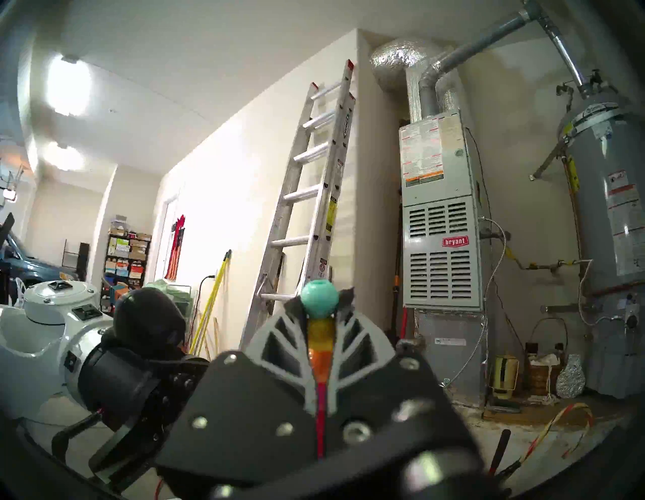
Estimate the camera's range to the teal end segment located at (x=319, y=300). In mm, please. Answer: 96 mm or so.
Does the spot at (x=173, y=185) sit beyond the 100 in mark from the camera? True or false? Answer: true
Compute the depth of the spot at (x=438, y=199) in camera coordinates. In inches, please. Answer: 45.7 in, roughly.
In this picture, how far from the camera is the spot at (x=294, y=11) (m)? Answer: Its depth is about 1.636 m.
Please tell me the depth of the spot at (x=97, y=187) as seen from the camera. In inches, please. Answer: Somewhere near 189.5 in.
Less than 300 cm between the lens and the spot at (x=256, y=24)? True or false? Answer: true
